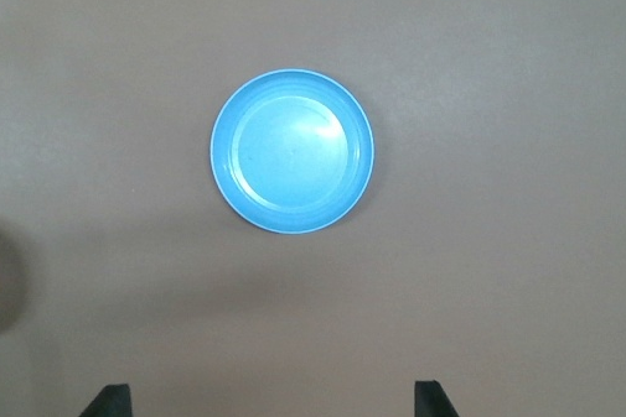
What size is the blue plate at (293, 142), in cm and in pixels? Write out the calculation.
True span ≈ 19.6 cm
Edge pixels: (292, 69), (292, 233)
Apparent span = 233 - 69 = 164 px
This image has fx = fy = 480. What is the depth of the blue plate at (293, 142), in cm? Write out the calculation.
Distance from the camera = focal length * true span / apparent span = 480 * 19.6 / 164 = 57.4 cm
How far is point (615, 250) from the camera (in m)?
0.595
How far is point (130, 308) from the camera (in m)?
0.638
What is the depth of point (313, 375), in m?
0.637
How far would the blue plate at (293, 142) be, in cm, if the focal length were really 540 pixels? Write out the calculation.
Distance from the camera = focal length * true span / apparent span = 540 * 19.6 / 164 = 64.5 cm
